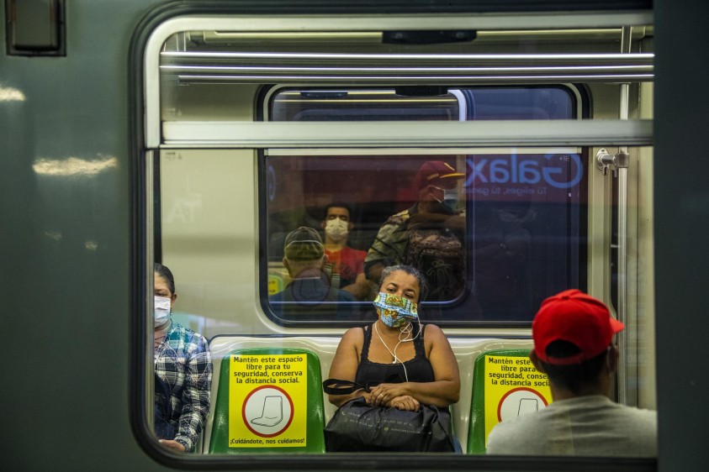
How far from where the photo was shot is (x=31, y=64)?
2.00 m

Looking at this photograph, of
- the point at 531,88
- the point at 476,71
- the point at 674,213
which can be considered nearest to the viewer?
the point at 674,213

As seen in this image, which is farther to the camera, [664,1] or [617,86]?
[617,86]

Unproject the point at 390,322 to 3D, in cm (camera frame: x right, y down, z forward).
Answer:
(18, 43, 376)

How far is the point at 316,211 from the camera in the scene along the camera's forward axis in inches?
163

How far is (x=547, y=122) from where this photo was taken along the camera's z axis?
2014 millimetres

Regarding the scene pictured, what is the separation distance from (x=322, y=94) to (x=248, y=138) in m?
1.89

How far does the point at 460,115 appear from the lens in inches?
154

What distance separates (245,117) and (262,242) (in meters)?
0.68

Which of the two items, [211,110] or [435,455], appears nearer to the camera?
[435,455]

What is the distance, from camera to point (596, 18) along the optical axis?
2.02m

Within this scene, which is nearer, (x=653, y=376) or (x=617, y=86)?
(x=653, y=376)

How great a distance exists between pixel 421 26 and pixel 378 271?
2182mm

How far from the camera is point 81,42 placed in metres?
2.00

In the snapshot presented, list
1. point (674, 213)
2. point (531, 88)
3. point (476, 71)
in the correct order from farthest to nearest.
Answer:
point (531, 88)
point (476, 71)
point (674, 213)

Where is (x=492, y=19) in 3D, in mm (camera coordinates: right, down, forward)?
(368, -577, 2027)

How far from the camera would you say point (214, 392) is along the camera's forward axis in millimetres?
3828

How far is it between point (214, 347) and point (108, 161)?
7.10 ft

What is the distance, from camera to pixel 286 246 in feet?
13.5

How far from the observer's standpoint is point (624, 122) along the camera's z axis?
6.55 ft

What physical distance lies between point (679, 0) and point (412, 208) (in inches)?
90.7

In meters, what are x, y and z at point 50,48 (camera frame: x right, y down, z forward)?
(-0.80, -0.49, 2.00)

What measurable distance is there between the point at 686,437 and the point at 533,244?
226 cm
